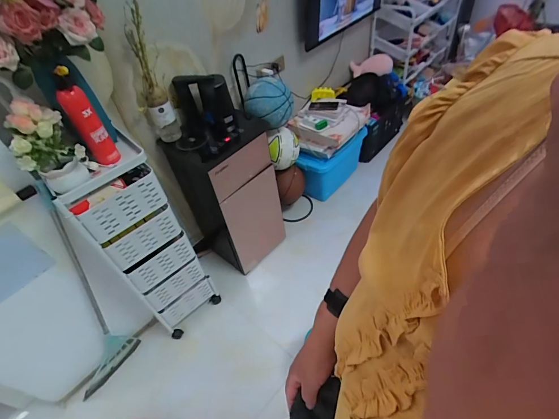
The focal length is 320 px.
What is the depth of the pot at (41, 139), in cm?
83.8
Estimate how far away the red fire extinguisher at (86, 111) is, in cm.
90.5
